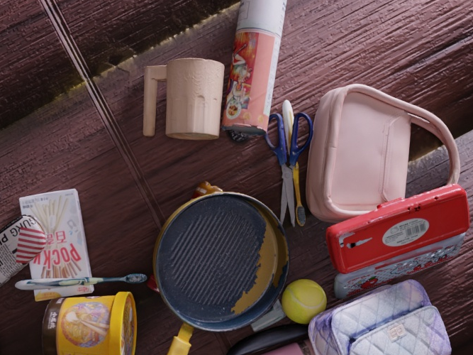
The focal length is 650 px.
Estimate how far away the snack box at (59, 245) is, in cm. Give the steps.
Endpoints: (47, 192), (65, 296)
Real size ~ 15.7 cm
Size in the image = sqrt((65 - 47)**2 + (296 - 192)**2) = 106 px
Depth = focal length * real size / size in the image = 650 * 15.7 / 106 = 96.3 cm
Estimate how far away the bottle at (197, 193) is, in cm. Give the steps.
Endpoints: (212, 184), (147, 286)
Real size ~ 17.7 cm
Size in the image = sqrt((212 - 147)**2 + (286 - 184)**2) = 121 px
Depth = focal length * real size / size in the image = 650 * 17.7 / 121 = 95.1 cm
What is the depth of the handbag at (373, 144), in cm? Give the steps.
Endpoints: (308, 154), (459, 154)
Real size ~ 22.3 cm
Size in the image = 459 - 308 = 151 px
Depth = focal length * real size / size in the image = 650 * 22.3 / 151 = 96.0 cm
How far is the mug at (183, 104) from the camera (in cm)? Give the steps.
Endpoints: (143, 97), (222, 97)
Real size ~ 11.6 cm
Size in the image = 222 - 143 = 79 px
Depth = focal length * real size / size in the image = 650 * 11.6 / 79 = 95.4 cm
